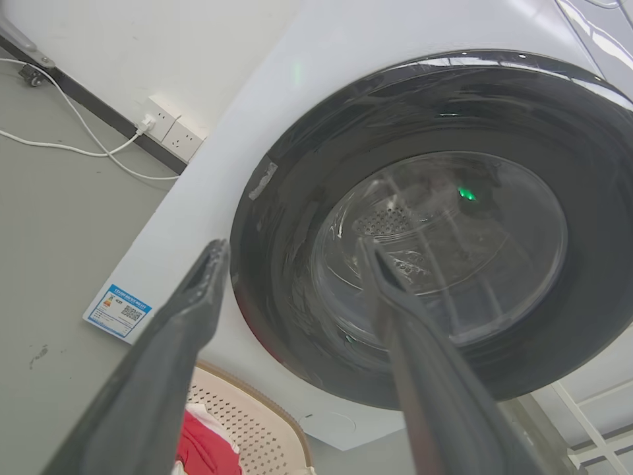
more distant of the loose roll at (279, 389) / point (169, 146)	Not in view
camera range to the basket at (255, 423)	54.1 cm
